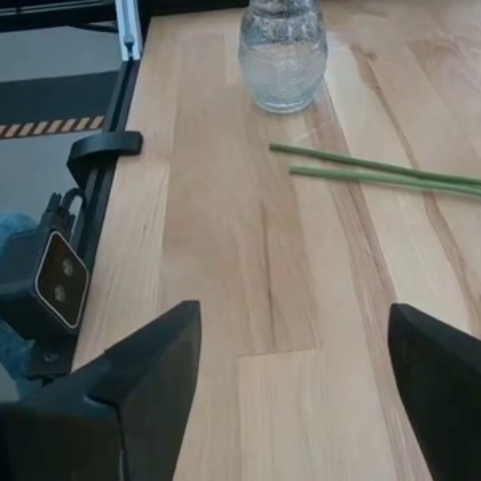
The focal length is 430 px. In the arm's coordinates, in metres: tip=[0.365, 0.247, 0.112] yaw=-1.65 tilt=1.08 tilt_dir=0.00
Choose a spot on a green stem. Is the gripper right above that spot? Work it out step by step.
Green stem: at (303, 171)
Spot straight below the gripper: (318, 453)
Error right in the picture: about 0.006 m (measured in the arm's xy plane; from this camera angle, the point appears left of the landing spot)
Error up in the picture: about 0.196 m
Picture right, in the arm's axes = (cos(yaw), sin(yaw)) = (cos(-1.65), sin(-1.65)) = (-0.079, -0.997)
Picture up, in the arm's axes = (-sin(yaw), cos(yaw)) = (0.997, -0.079)
Move = error right * picture right + error up * picture up = 0.006 * (-0.079, -0.997) + 0.196 * (0.997, -0.079) = (0.195, -0.021) m
New position = tip + move = (0.365, 0.247) + (0.195, -0.021) = (0.560, 0.226) m
Length of the move = sqrt(0.195^2 + (-0.021)^2) = 0.196 m
Lined up (within 0.02 m)? 0.196 >= 0.02, so no
